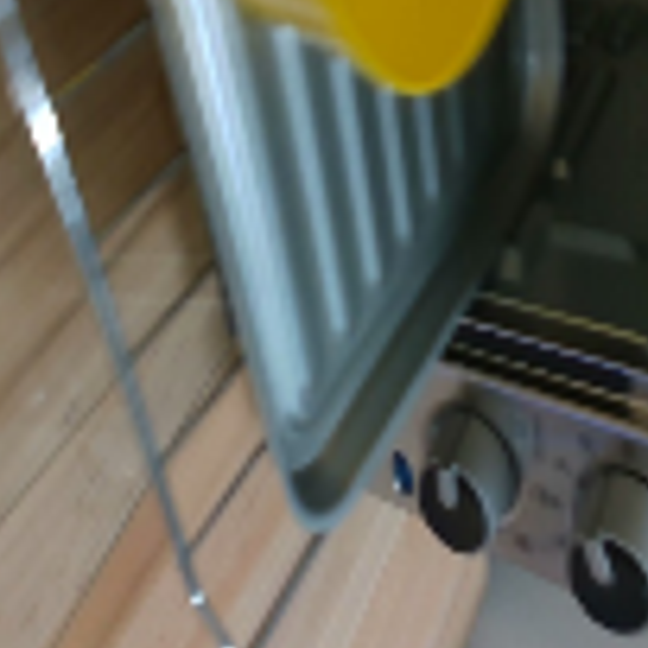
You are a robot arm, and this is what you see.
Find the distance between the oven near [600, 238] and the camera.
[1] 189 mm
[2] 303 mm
[2]

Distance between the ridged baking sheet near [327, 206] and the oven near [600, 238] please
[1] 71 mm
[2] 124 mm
[2]

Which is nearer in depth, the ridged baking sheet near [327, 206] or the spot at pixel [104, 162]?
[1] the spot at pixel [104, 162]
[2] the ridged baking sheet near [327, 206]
[2]

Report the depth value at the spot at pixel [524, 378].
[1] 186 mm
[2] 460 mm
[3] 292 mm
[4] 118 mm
[3]

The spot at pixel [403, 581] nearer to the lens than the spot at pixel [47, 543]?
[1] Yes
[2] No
[2]

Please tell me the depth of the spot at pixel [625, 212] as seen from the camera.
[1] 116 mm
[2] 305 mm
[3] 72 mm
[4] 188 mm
[2]

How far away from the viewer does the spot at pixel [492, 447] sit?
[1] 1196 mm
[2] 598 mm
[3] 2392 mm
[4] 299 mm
[4]

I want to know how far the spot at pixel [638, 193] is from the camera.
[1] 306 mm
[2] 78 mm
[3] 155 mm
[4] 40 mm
[1]

